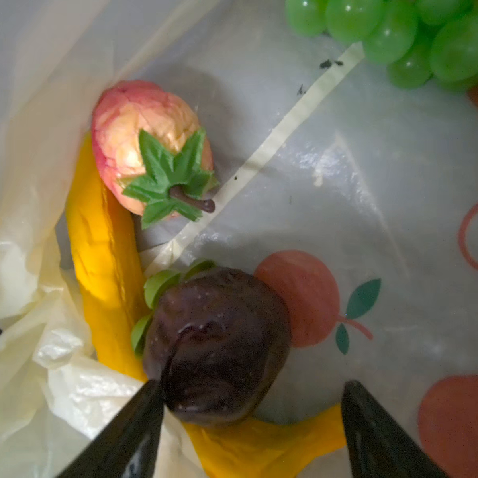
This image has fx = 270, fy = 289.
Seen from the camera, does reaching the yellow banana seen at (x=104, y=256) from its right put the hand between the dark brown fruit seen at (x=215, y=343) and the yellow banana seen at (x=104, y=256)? yes
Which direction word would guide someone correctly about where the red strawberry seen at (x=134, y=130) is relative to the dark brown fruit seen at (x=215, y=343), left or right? left
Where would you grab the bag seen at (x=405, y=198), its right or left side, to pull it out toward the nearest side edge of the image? right
